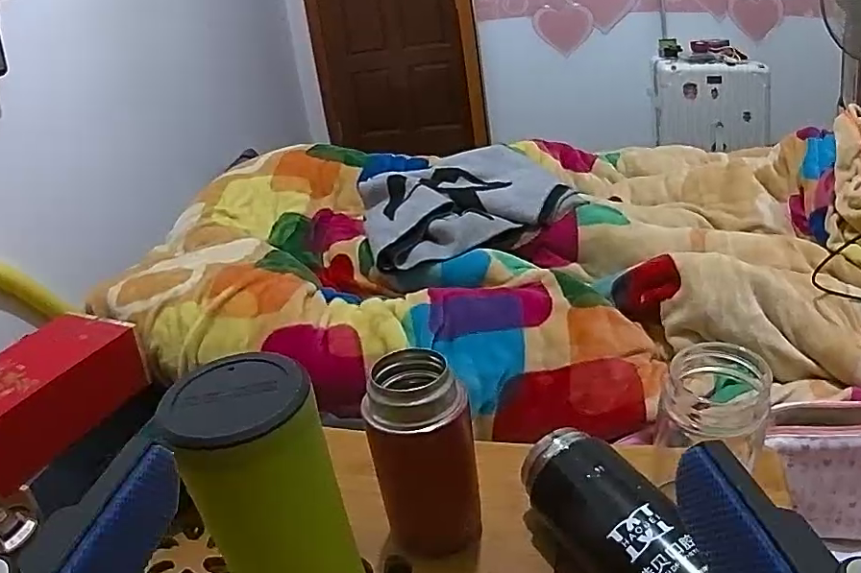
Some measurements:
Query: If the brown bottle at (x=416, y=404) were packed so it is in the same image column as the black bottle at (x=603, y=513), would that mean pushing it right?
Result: Yes.
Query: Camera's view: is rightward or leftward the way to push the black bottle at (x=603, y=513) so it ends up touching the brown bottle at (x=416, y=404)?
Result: Leftward.
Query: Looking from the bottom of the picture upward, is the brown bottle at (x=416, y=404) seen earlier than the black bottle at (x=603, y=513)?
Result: No.
